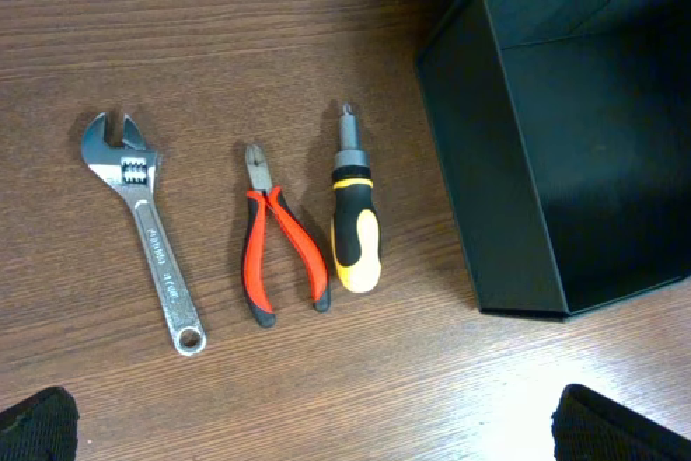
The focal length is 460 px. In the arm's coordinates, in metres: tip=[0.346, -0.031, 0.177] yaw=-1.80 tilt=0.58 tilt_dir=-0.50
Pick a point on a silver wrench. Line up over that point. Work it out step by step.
Silver wrench: at (124, 166)
Spot straight below the gripper: (271, 338)
Gap right in the picture ~ -0.087 m
Gap up in the picture ~ 0.100 m
Picture right, in the arm's axes = (cos(yaw), sin(yaw)) = (cos(-1.80), sin(-1.80)) = (-0.227, -0.974)
Picture up, in the arm's axes = (-sin(yaw), cos(yaw)) = (0.974, -0.227)
Move = gap right * picture right + gap up * picture up = -0.087 * (-0.227, -0.974) + 0.100 * (0.974, -0.227) = (0.117, 0.062) m
New position = tip + move = (0.346, -0.031) + (0.117, 0.062) = (0.463, 0.031) m
Length of the move = sqrt(0.117**2 + 0.062**2) = 0.132 m
Lined up to begin with (within 0.02 m)? 0.132 >= 0.02, so no
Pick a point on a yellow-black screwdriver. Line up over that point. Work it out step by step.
Yellow-black screwdriver: at (355, 224)
Spot straight below the gripper: (271, 338)
Gap right in the picture ~ 0.047 m
Gap up in the picture ~ 0.068 m
Picture right, in the arm's axes = (cos(yaw), sin(yaw)) = (cos(-1.80), sin(-1.80)) = (-0.227, -0.974)
Picture up, in the arm's axes = (-sin(yaw), cos(yaw)) = (0.974, -0.227)
Move = gap right * picture right + gap up * picture up = 0.047 * (-0.227, -0.974) + 0.068 * (0.974, -0.227) = (0.056, -0.061) m
New position = tip + move = (0.346, -0.031) + (0.056, -0.061) = (0.402, -0.092) m
Length of the move = sqrt(0.056**2 + (-0.061)**2) = 0.083 m
Lined up to begin with (within 0.02 m)? 0.083 >= 0.02, so no
